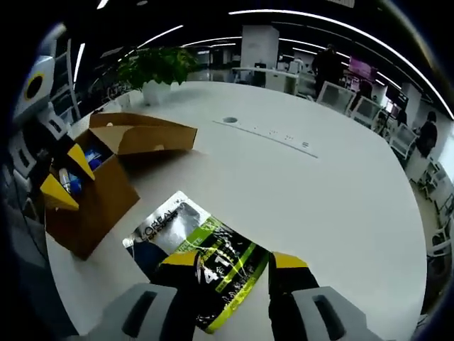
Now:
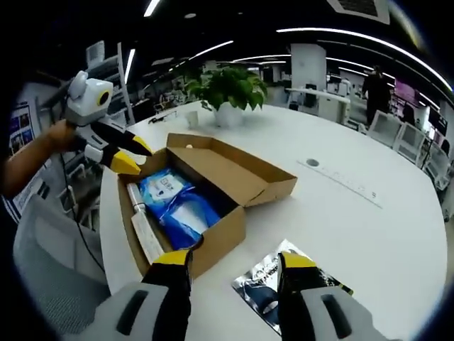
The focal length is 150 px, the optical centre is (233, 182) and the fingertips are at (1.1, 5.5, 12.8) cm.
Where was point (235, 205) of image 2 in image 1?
[113, 157]
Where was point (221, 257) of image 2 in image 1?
[117, 217]
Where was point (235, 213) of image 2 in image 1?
[110, 163]
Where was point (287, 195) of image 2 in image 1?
[189, 148]
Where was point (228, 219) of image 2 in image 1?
[102, 170]
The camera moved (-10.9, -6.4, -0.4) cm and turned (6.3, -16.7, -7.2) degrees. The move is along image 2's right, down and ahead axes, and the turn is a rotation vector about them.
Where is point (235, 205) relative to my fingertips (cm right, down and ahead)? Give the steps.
In image 1: (113, 157)
Lens distortion: too large to triangulate
Depth by eye ≈ 19.7 cm
Right of the camera = (x - centre x) * depth / focal length = (235 - 233) * 19.7 / 150 = 0.3 cm
Down from the camera = (y - centre y) * depth / focal length = (205 - 182) * 19.7 / 150 = 3.0 cm
From the fingertips = (right, down, depth) - fingertips = (0.3, 3.0, 19.7) - (1.1, 5.5, 12.8) = (-0.8, -2.5, 6.9) cm
Between the fingers? no
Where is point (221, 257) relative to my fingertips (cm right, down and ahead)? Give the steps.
In image 1: (117, 217)
Lens distortion: too large to triangulate
Depth by eye ≈ 21.7 cm
Right of the camera ≈ -1.9 cm
Down from the camera ≈ 11.9 cm
From the fingertips = (right, down, depth) - fingertips = (-1.9, 11.9, 21.7) - (1.1, 5.5, 12.8) = (-3.0, 6.4, 8.9) cm
Between the fingers? no
